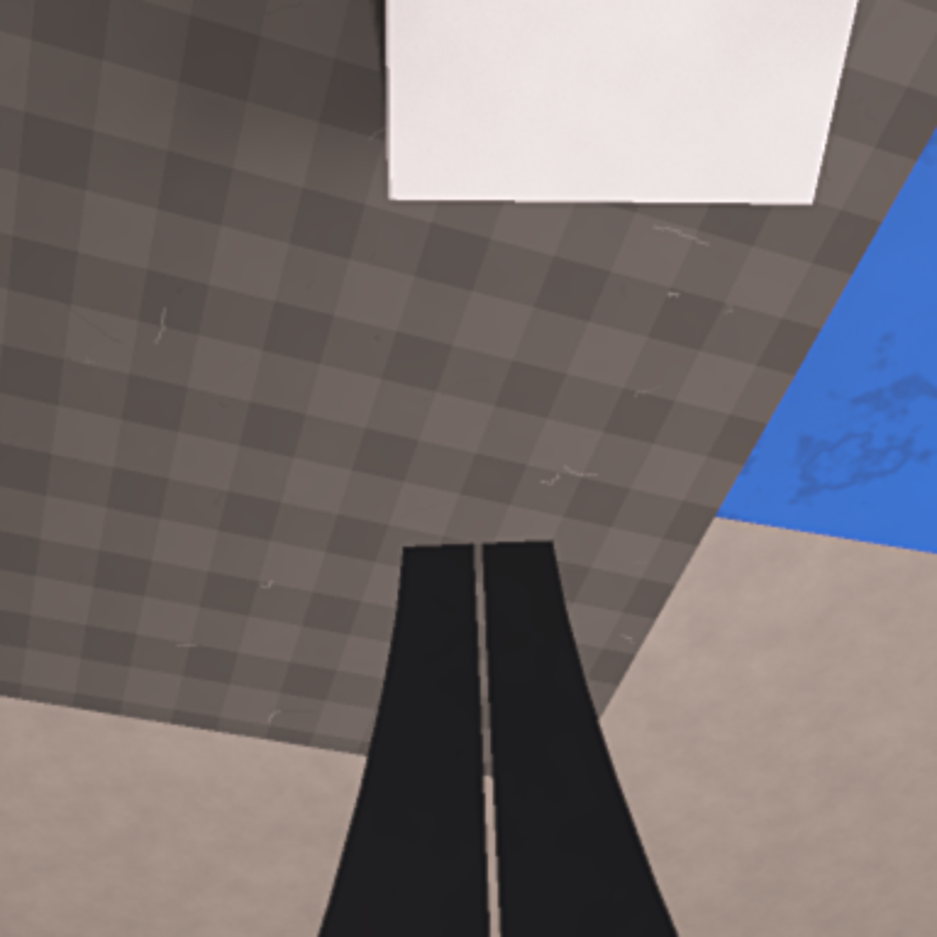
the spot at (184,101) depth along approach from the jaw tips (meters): 0.218
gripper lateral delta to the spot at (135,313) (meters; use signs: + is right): -0.092
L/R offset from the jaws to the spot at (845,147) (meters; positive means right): 0.106
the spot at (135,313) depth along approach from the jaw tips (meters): 0.217
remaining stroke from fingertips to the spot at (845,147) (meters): 0.221
